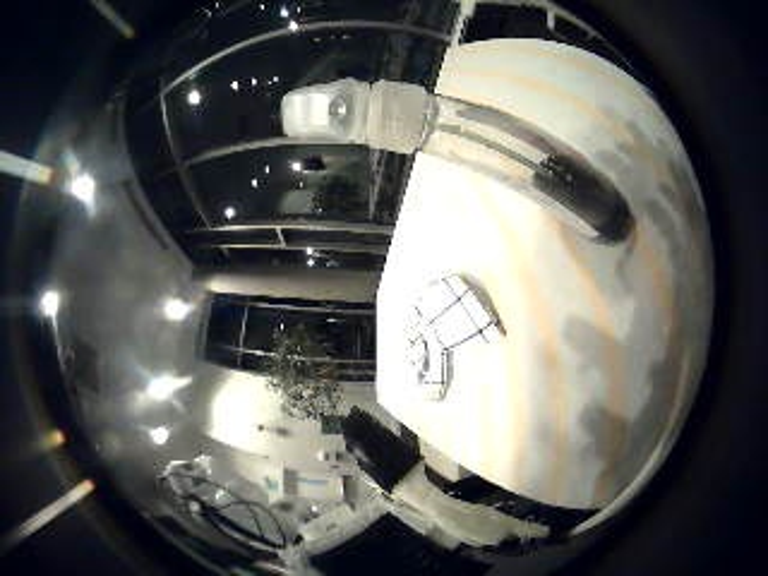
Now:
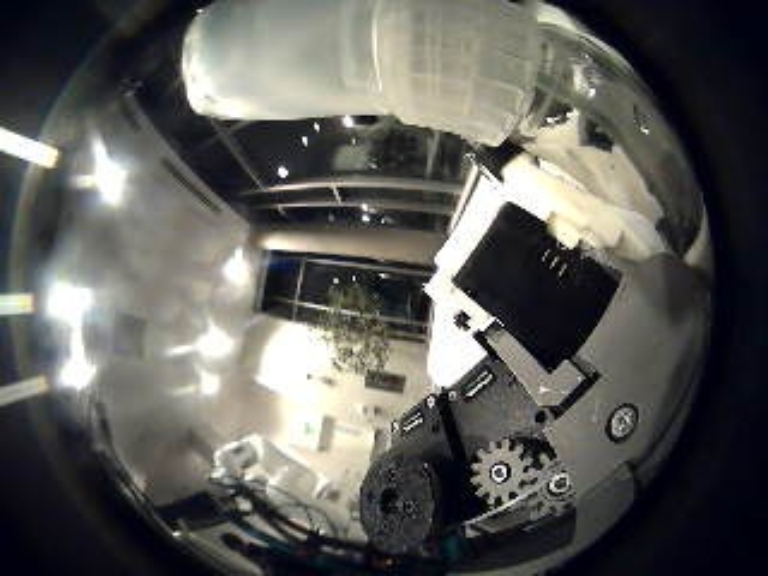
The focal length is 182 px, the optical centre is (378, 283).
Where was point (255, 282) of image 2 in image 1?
[198, 327]
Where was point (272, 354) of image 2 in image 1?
[219, 405]
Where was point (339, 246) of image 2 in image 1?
[283, 289]
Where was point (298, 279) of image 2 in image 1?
[242, 325]
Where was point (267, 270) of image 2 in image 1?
[210, 314]
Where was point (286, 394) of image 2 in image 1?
[240, 449]
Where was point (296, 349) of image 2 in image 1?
[244, 398]
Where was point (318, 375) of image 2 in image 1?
[269, 426]
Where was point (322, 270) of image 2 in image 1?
[266, 314]
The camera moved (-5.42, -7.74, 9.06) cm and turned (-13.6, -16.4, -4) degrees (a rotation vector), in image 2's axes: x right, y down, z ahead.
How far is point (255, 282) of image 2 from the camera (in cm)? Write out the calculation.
Same point in image 1: (198, 327)
Lens distortion: too large to triangulate
Depth ≈ 429.6 cm
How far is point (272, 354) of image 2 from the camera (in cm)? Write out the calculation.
Same point in image 1: (219, 405)
Lens distortion: too large to triangulate
Depth ≈ 368.6 cm
